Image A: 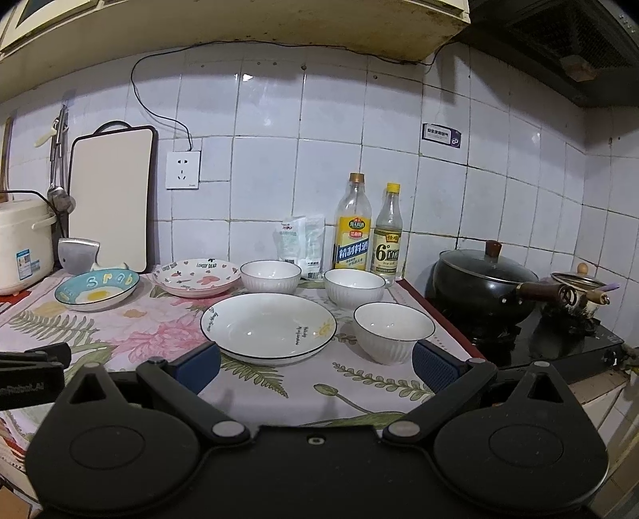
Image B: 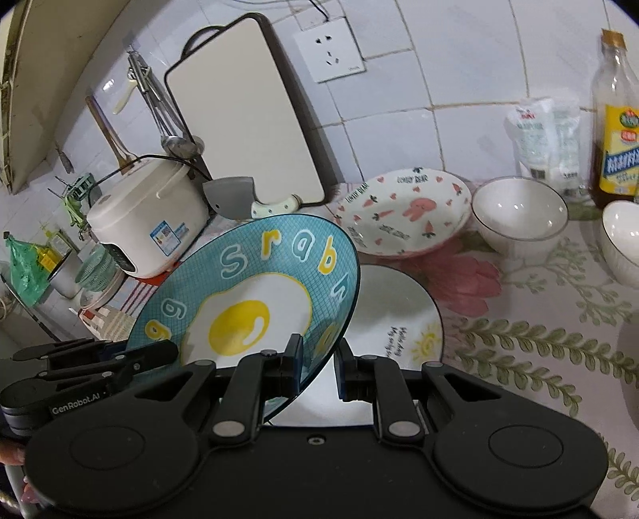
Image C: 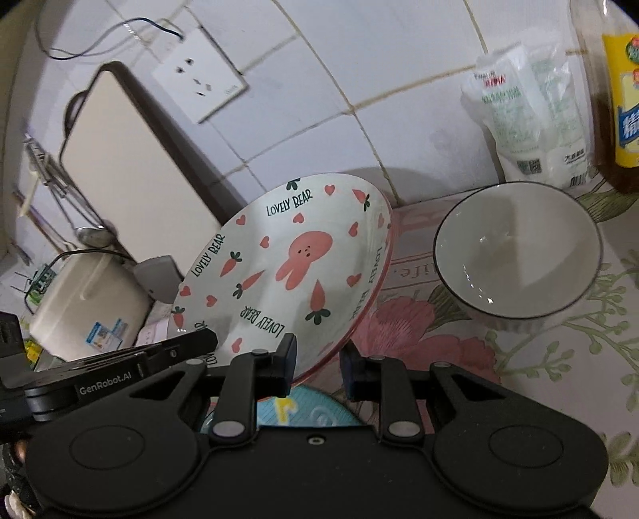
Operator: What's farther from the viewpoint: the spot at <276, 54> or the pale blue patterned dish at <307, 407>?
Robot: The spot at <276, 54>
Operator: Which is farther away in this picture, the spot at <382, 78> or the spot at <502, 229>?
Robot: The spot at <382, 78>
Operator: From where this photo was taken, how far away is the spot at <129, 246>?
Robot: 467mm
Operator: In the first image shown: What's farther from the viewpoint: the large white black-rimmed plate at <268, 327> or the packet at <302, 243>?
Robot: The packet
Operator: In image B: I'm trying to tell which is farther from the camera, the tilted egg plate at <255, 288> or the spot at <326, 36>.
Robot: The spot at <326, 36>
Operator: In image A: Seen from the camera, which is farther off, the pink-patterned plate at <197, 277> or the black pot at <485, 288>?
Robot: The pink-patterned plate
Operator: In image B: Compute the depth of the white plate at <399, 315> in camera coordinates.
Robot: 284mm
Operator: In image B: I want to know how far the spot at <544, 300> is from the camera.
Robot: 242mm
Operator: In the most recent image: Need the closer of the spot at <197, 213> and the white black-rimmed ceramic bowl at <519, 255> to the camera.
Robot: The white black-rimmed ceramic bowl at <519, 255>
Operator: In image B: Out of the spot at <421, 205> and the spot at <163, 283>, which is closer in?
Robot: The spot at <163, 283>
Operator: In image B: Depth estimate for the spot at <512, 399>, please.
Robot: 61mm
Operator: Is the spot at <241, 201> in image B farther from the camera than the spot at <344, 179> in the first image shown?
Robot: No
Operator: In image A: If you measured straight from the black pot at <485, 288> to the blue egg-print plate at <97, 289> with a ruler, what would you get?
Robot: 799mm
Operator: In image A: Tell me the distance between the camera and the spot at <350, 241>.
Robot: 661mm
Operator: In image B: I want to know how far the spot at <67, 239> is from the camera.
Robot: 1259mm
